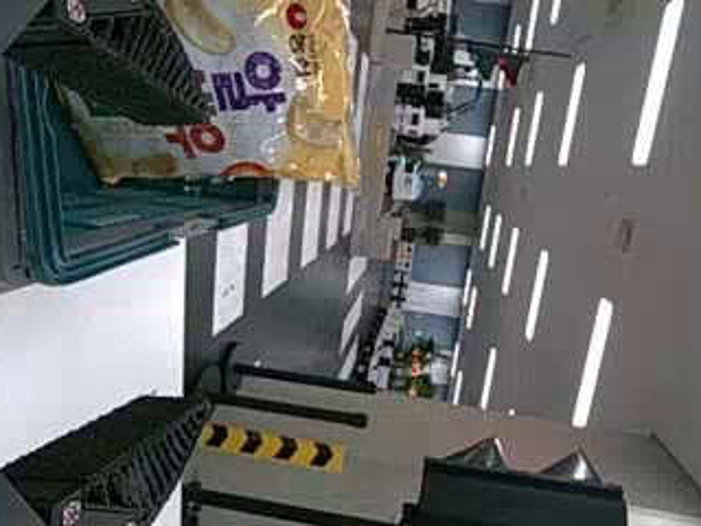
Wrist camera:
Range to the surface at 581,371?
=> 4.30 metres
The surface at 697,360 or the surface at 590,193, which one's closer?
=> The surface at 697,360
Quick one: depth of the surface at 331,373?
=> 6.64 metres
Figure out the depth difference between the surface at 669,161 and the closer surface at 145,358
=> 2.61 metres
